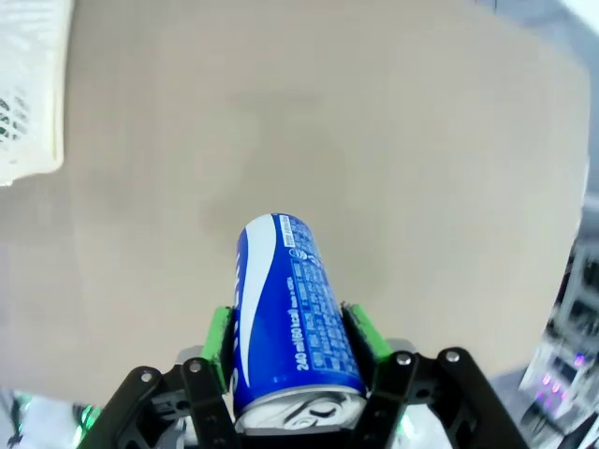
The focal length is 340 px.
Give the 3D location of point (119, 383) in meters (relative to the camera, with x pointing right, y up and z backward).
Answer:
(-0.241, -0.204, -0.381)

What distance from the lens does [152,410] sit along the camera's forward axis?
0.098m

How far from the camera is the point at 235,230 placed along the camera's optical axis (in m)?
0.363

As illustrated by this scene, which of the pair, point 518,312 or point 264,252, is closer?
point 264,252

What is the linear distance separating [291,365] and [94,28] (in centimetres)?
38.3

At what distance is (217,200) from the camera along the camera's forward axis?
35.1cm

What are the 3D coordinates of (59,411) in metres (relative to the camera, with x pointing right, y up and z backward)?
(-0.472, -0.355, -0.482)

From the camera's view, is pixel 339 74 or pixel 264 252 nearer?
pixel 264 252

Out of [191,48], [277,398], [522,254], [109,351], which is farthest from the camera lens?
[522,254]

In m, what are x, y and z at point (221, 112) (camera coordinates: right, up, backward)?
(-0.079, 0.123, -0.329)

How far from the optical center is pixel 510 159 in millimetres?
409

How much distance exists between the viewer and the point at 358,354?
0.130 meters

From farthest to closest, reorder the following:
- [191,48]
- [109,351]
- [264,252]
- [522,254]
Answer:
[522,254]
[109,351]
[191,48]
[264,252]

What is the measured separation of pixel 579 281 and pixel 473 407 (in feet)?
7.499

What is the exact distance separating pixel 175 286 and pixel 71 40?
0.310 meters

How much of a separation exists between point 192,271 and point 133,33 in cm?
27.3

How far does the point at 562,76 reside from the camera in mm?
392

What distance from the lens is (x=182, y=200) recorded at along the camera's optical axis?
344 millimetres

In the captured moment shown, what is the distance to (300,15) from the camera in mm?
315

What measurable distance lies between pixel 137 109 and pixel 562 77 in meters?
0.622

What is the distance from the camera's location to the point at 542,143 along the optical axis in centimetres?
41.4

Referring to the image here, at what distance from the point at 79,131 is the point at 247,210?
210 mm

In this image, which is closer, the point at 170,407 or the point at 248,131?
the point at 170,407
